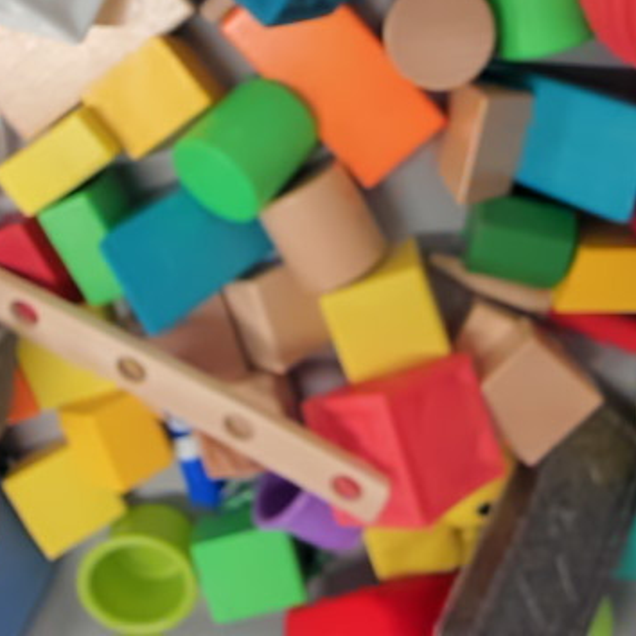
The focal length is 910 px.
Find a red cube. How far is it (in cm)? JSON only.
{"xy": [421, 424], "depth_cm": 36.4}
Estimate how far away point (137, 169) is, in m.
0.404
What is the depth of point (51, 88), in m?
0.368
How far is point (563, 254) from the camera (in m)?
0.378
